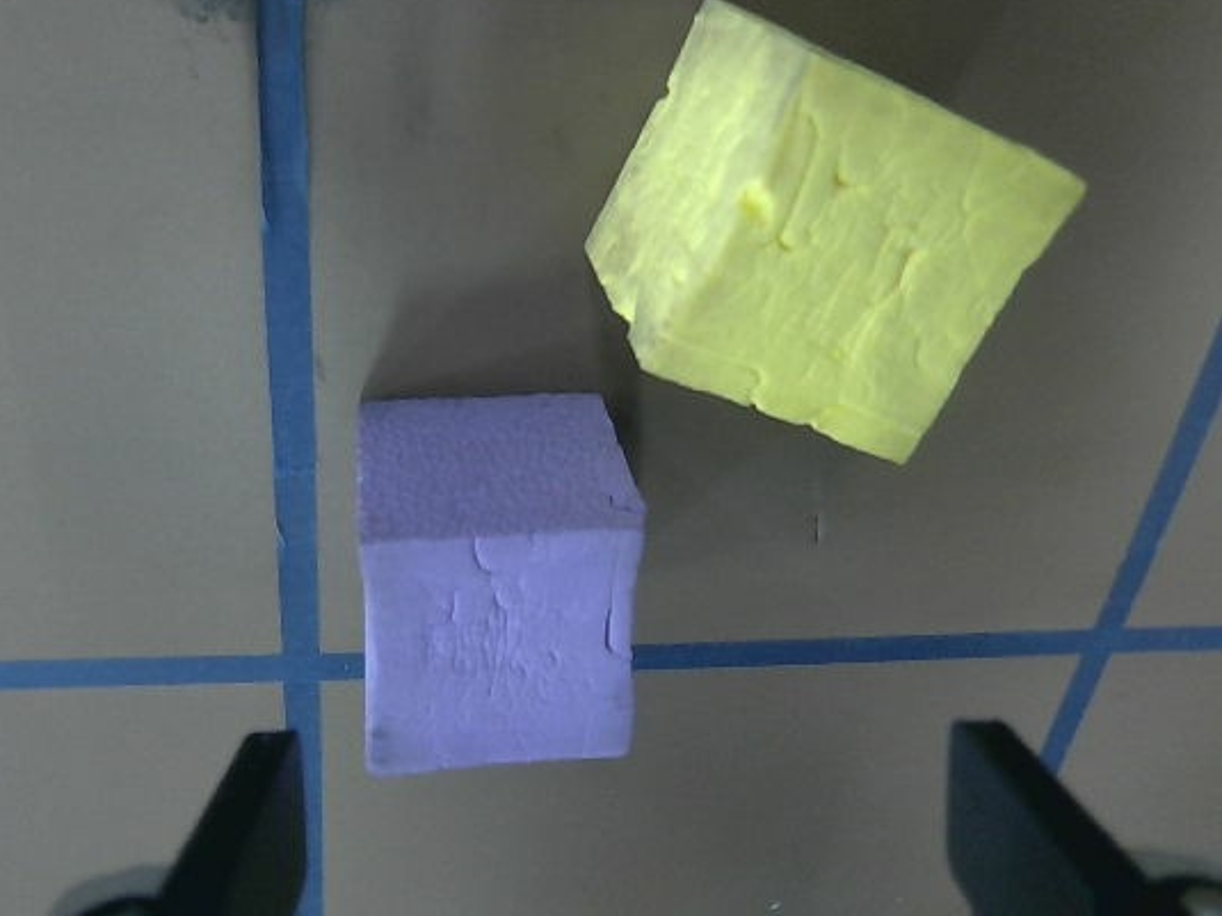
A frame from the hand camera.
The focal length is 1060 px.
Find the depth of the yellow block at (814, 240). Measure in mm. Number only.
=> 181
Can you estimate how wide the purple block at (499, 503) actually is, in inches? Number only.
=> 2
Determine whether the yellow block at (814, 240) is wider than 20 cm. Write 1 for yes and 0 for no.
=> 0
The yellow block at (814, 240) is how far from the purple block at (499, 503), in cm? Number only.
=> 8
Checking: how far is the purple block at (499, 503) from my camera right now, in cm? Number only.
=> 21
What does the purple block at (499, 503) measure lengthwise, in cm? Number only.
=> 8
